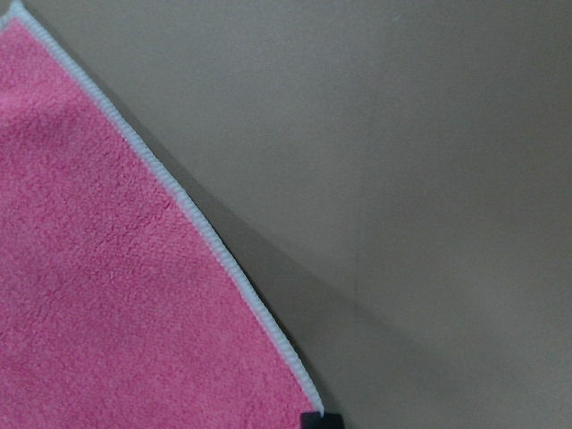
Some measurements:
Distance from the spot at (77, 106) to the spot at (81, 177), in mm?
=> 34 mm.
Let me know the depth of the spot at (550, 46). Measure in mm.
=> 167 mm.
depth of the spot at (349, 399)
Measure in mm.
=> 187 mm.
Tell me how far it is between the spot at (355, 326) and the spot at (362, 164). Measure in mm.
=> 73 mm.
